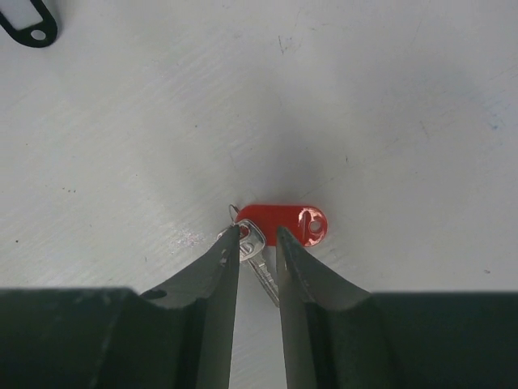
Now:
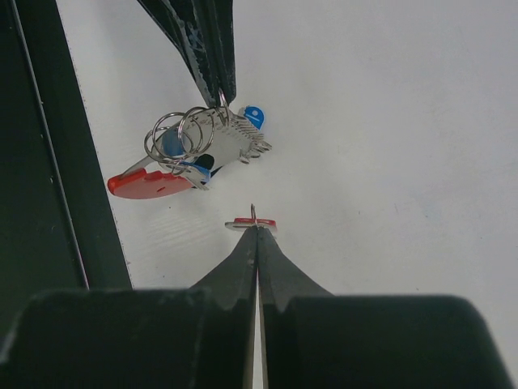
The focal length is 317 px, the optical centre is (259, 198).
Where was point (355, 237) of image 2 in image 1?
[345, 208]
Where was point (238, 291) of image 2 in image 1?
on the gripper
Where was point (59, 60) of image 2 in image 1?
out of view
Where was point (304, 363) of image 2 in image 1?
on the gripper
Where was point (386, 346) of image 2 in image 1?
on the gripper
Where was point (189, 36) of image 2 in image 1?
moved
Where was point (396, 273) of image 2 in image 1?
[437, 254]
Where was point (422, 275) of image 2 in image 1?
[494, 246]
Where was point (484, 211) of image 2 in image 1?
out of view
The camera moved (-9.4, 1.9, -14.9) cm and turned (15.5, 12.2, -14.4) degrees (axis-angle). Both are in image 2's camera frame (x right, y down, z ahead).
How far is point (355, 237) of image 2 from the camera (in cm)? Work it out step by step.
In image 1: (345, 208)
Lens distortion: small
Corrected for the turn = (345, 208) rotated by (-15.5, -12.2, 14.4) degrees = (262, 308)
Disparity in x = 262 - 355 = -93 px
Pixels from centre = 262 - 259 = 3 px
Depth = (focal length · move right - pixels from centre · move ahead) / disparity = (317 · (-9.4) - 3 · (-14.9)) / (-93) = (-2979.8 - (-44.7)) / (-93) = -2935.1 / (-93) = 31.6 cm
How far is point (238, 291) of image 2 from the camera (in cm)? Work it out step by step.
In image 1: it moves with the camera, so can't triangulate
Depth by eye ≈ 7.8 cm
